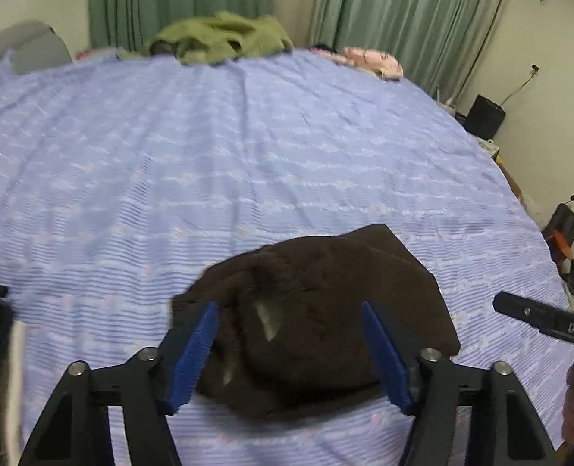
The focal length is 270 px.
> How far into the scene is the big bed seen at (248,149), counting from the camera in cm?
approx. 46.3 cm
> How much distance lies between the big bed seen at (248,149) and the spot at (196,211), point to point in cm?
approx. 16.6 cm
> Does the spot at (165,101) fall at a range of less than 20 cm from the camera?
no
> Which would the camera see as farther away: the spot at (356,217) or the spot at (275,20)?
the spot at (275,20)
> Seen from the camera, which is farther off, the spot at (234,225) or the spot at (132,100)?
the spot at (132,100)
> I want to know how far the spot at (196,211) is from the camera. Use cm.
approx. 36.5 cm
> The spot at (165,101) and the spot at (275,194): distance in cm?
approx. 41.5 cm
